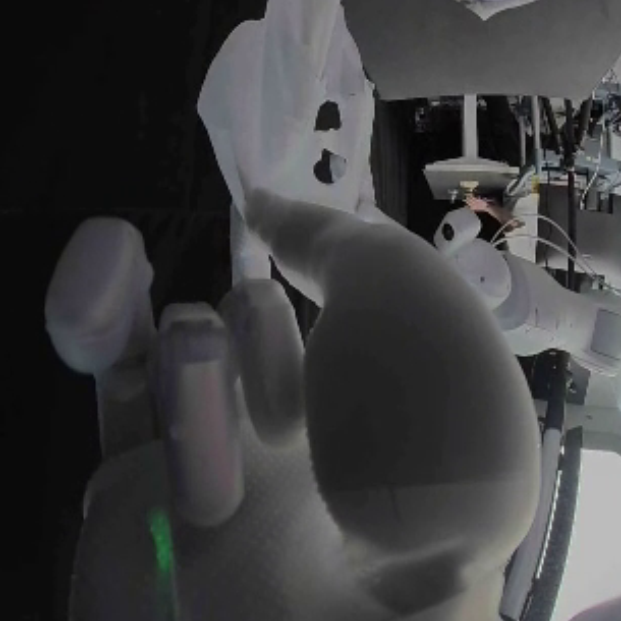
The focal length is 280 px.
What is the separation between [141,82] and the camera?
389 mm

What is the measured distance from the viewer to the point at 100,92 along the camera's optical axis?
0.330 metres

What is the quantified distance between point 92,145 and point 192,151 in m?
0.228

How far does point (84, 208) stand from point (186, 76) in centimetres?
31.6

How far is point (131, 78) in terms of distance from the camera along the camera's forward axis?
1.214ft

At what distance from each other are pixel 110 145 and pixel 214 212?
0.284 m

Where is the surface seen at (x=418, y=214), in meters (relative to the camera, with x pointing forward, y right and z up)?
(2.792, 1.188, 0.824)

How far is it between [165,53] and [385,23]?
450mm

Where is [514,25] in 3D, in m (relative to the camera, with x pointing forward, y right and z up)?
(0.310, 0.384, 0.411)

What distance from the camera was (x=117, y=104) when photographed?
362mm

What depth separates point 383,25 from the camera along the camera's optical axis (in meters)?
0.411

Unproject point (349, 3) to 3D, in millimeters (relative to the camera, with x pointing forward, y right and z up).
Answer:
(365, 72, 440)

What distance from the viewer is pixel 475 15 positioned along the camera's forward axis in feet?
1.063

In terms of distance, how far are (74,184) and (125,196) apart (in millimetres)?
101

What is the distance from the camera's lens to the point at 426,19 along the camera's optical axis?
36.9cm

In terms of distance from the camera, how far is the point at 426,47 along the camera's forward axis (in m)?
0.450

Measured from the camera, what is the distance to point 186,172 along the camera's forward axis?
0.532 metres

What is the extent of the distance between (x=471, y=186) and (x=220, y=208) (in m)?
1.867
